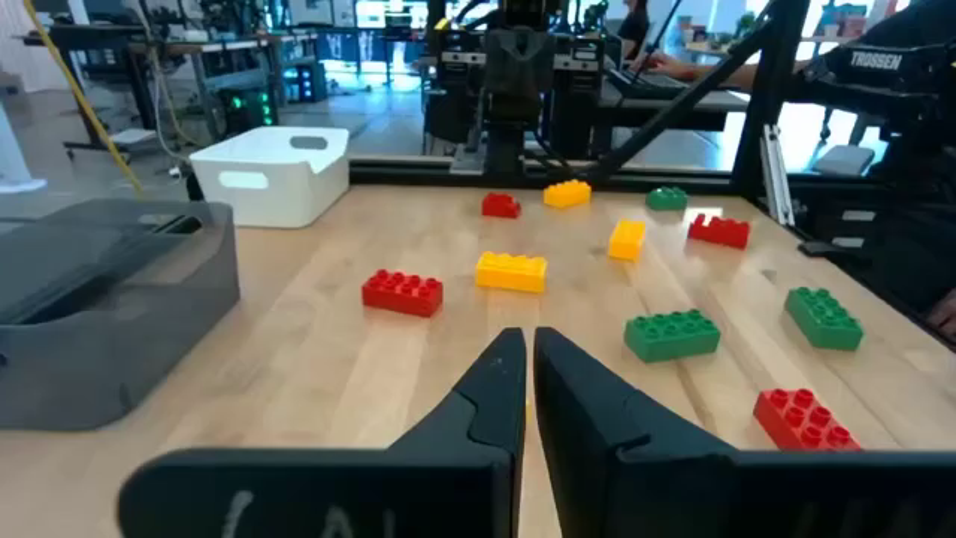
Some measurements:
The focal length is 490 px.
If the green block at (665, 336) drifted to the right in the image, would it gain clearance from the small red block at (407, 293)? yes
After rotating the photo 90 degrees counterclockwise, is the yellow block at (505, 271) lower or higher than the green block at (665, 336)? lower
